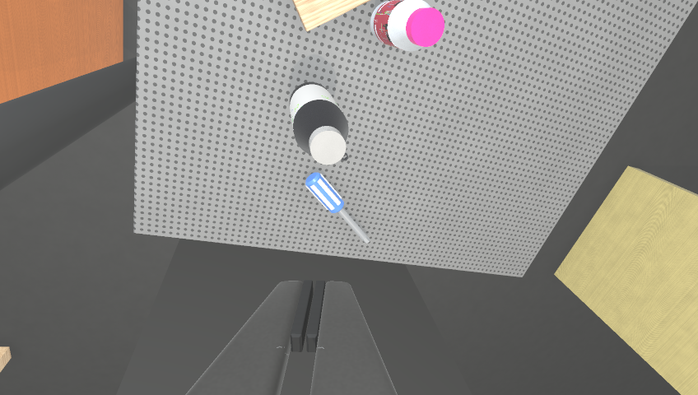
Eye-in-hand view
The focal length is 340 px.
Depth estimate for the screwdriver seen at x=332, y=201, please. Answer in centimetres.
45.6 centimetres, roughly.
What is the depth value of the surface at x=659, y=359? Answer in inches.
Around 60.3 inches.
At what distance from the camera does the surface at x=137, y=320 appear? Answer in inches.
65.8 inches from the camera.
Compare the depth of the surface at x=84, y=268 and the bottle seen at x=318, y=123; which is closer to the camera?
The bottle seen at x=318, y=123 is closer.
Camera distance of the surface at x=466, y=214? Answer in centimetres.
Roughly 54.3 centimetres from the viewpoint.
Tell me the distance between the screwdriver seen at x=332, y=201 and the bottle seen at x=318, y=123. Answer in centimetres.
Straight line: 17.6 centimetres.
